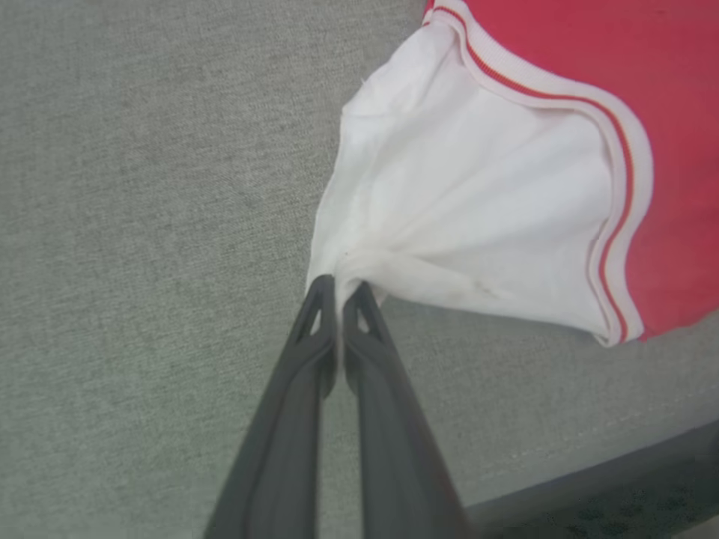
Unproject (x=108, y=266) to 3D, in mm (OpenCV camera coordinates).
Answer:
(-94, -1, 136)

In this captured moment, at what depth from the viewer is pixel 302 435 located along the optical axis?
2.47 inches

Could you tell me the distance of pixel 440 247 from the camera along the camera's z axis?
0.133m

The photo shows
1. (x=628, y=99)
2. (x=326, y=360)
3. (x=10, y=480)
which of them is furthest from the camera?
(x=628, y=99)

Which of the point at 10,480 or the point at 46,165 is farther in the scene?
the point at 46,165

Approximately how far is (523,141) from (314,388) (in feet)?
0.405

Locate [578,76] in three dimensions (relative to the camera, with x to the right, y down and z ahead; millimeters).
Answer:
(91, -80, 146)

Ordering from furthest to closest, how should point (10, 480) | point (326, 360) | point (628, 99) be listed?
1. point (628, 99)
2. point (10, 480)
3. point (326, 360)

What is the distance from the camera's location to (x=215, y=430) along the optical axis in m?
0.128

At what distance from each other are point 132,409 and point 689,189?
0.228 metres

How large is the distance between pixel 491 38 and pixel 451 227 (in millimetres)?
86

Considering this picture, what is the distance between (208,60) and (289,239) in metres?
0.090

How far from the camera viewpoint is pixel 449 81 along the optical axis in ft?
0.471

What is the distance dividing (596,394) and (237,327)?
0.136 meters

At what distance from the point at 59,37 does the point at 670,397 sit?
1.012ft

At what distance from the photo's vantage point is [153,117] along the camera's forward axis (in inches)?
5.83

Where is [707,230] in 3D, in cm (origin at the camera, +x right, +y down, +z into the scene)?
(14.1, -1.6, 14.3)

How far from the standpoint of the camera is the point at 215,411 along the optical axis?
0.129m

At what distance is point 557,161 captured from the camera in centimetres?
13.6

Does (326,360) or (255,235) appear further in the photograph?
(255,235)

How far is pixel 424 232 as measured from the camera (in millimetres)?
133

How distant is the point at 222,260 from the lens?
137mm
